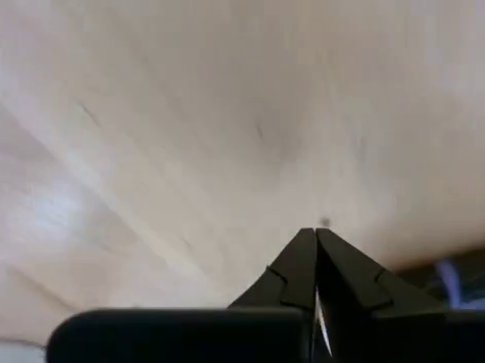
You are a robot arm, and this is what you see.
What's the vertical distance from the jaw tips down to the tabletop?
Approximately 2.8 centimetres.
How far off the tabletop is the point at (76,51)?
Approximately 0.0 centimetres.
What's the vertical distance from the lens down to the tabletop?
Approximately 10.0 centimetres.
